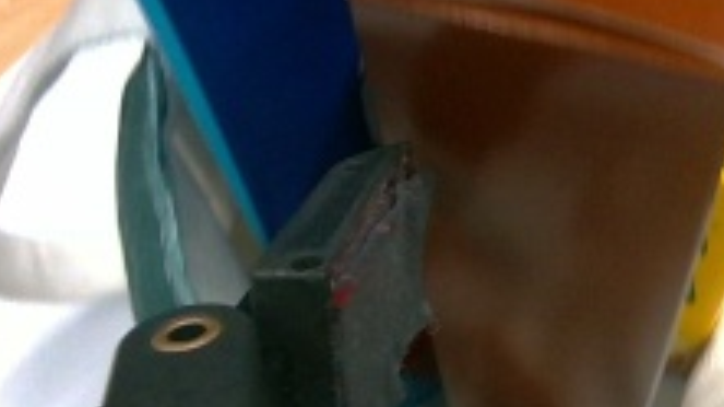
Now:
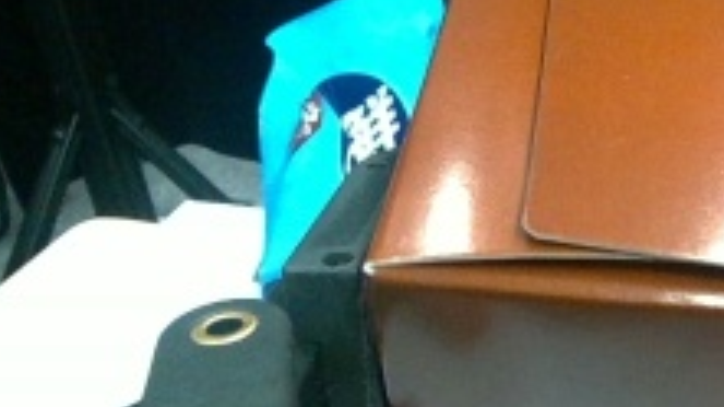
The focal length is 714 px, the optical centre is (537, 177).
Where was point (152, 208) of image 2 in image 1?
out of view
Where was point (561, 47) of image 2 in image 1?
moved
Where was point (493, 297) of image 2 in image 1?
moved
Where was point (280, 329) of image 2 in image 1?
on the gripper
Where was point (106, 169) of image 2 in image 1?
out of view
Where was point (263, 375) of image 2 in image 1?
on the gripper
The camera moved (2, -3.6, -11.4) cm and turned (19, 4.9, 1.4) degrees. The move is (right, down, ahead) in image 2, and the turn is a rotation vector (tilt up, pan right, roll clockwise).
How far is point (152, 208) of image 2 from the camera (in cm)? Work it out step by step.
In image 1: out of view, so can't triangulate
Depth: about 152.6 cm
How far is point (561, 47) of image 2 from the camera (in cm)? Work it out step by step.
In image 1: it moved, so can't triangulate
Depth: about 9.6 cm
